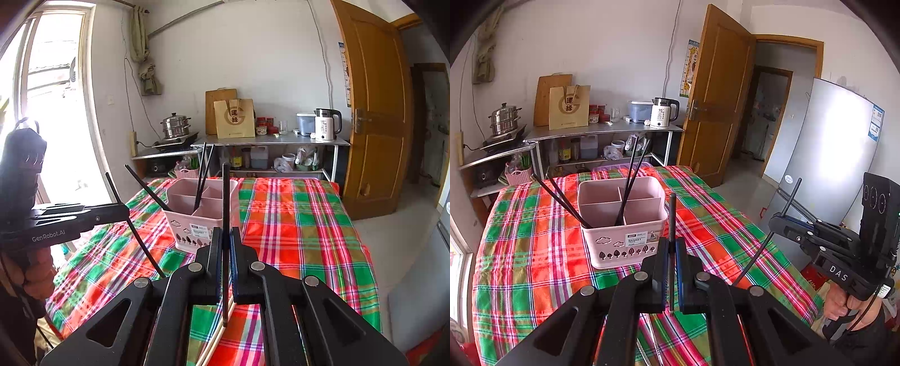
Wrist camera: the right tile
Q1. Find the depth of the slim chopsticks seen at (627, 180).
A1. around 27 centimetres

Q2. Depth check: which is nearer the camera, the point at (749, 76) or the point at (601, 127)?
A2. the point at (601, 127)

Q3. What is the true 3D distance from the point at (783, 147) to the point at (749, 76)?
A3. around 142 centimetres

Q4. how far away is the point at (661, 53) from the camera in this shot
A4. around 122 centimetres

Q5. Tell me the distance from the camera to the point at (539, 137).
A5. around 80 centimetres

